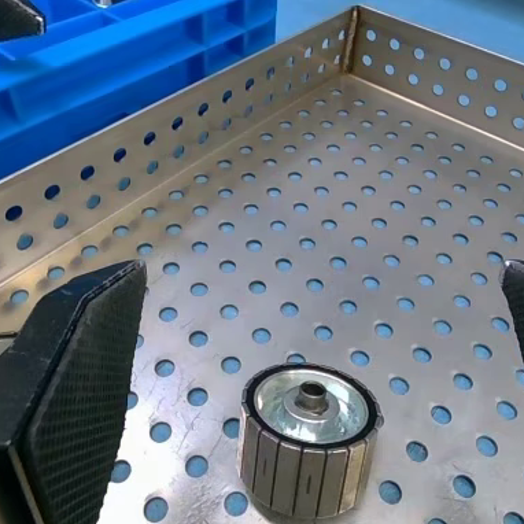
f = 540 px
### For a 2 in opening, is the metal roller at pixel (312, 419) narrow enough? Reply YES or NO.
YES

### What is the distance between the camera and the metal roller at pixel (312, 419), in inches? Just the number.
5.4

